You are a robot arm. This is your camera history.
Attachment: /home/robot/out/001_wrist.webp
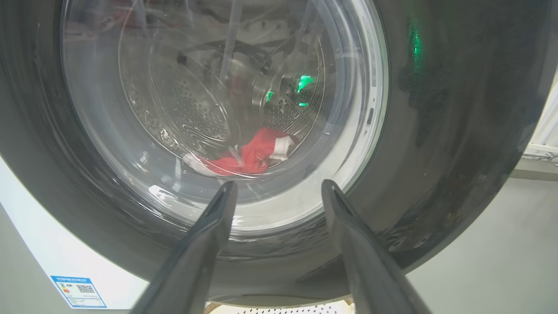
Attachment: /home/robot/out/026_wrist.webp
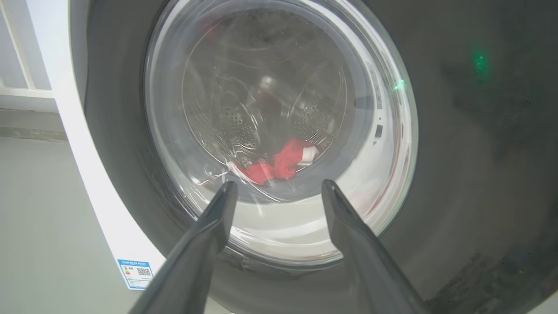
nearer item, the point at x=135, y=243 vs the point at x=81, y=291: the point at x=135, y=243
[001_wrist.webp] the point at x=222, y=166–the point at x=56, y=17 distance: 255 mm
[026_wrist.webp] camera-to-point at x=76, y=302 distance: 503 mm
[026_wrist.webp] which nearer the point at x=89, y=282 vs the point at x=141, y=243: the point at x=141, y=243
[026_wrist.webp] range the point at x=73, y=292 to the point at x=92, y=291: 51 mm
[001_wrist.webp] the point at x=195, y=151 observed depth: 355 mm
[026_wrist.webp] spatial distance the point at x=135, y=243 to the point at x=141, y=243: 13 mm
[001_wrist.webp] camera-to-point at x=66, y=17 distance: 190 mm
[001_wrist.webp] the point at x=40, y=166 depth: 225 mm
